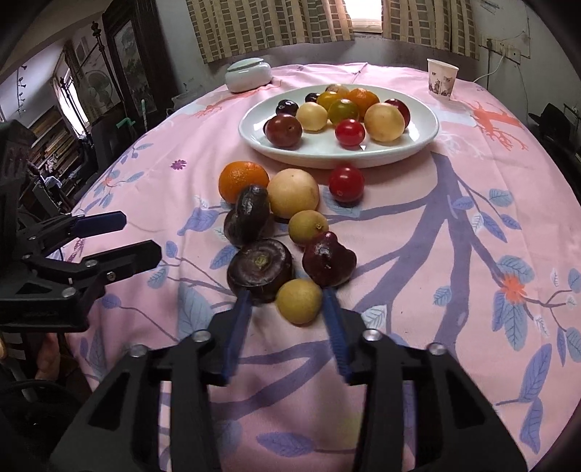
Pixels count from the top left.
(1) Turn the picture a quarter turn clockwise: would the paper cup be below or above the dark red fruit at (345, 180)?
Solution: below
(2) If this photo were flipped horizontally, left to right, would the dark round fruit at (283, 130) be on the right or left side of the paper cup?
Solution: right
(3) To push the white plate at (422, 126) off the farther of the photo's left and right edges, which side of it do I poke, left or right?
Solution: right
(4) To keep a napkin apart from the white plate at (422, 126), which side of the photo, right or left, should it be placed on?
Solution: left
